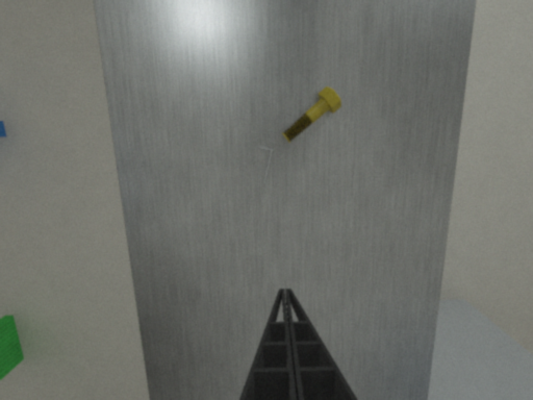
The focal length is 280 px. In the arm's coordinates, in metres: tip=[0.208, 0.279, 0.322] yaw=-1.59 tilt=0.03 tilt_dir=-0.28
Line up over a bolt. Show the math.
Bolt: pixel (315, 112)
Spot straight below the gripper: (272, 191)
Offset right in the image ~ 0.061 m
Offset up in the image ~ 0.116 m
Image right, in the arm's axes = (cos(yaw), sin(yaw)) = (cos(-1.59), sin(-1.59)) = (-0.019, -1.000)
Image up, in the arm's axes = (-sin(yaw), cos(yaw)) = (1.000, -0.019)
Move = offset right * image right + offset up * image up = 0.061 * (-0.019, -1.000) + 0.116 * (1.000, -0.019) = (0.115, -0.063) m
New position = tip + move = (0.208, 0.279) + (0.115, -0.063) = (0.323, 0.216) m
Distance to move = sqrt(0.115**2 + (-0.063)**2) = 0.131 m
Lined up before the move (within 0.02 m)? 0.131 >= 0.02, so no
